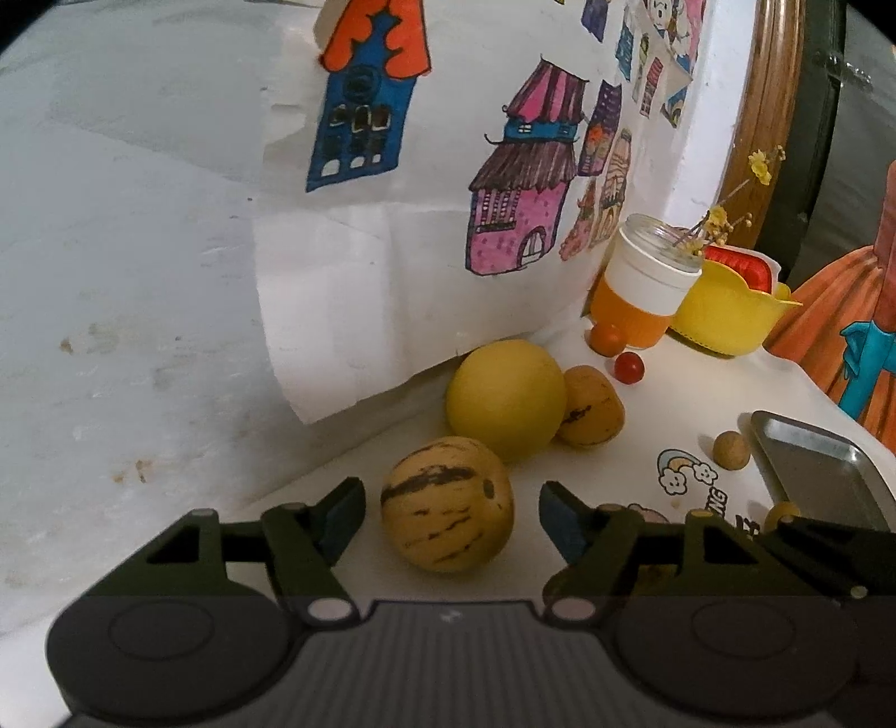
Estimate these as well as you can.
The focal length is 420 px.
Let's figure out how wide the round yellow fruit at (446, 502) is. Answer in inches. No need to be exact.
Something like 2in.
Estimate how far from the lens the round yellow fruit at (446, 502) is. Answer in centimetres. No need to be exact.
Roughly 13cm from the viewpoint.
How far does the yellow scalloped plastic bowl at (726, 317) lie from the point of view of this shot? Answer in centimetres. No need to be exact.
It's roughly 35cm from the lens.
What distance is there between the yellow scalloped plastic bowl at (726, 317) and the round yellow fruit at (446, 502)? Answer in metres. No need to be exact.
About 0.38m apart.
